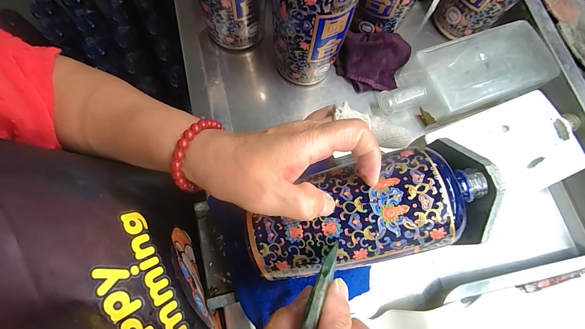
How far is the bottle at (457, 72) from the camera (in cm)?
36.4
